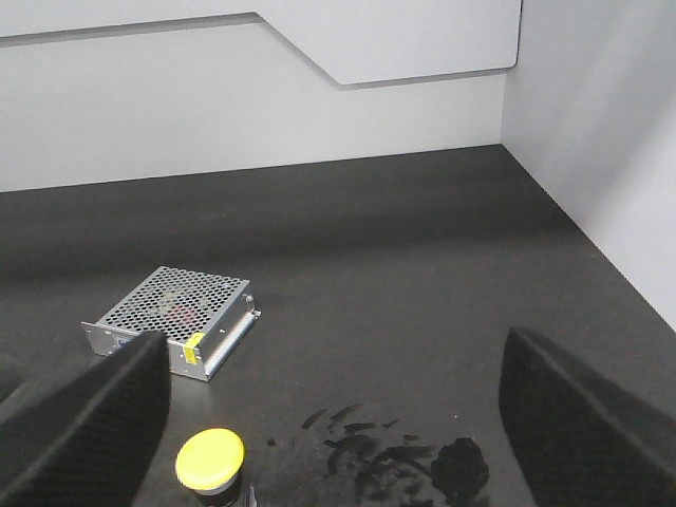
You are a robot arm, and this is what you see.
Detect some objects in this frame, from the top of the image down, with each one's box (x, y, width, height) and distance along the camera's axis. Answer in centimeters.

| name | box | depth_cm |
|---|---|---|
| perforated metal box | [81, 266, 179, 115] | 48.0 |
| yellow cylindrical object | [175, 428, 70, 67] | 30.2 |

